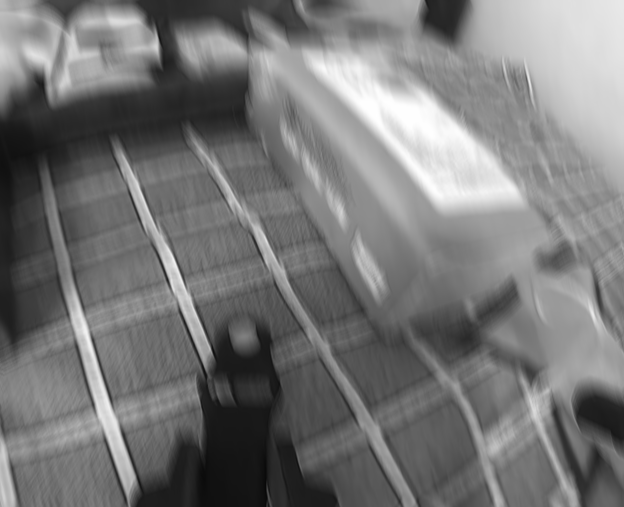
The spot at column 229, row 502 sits 10.2 centimetres from the camera.
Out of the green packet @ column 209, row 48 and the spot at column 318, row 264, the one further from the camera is the green packet @ column 209, row 48.
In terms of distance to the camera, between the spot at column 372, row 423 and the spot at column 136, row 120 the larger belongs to the spot at column 136, row 120.
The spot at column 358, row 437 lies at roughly 13.9 centimetres from the camera.
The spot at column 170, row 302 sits 15.6 centimetres from the camera.
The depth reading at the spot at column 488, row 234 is 14.8 centimetres.
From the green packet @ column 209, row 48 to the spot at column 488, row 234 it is 22.4 centimetres.
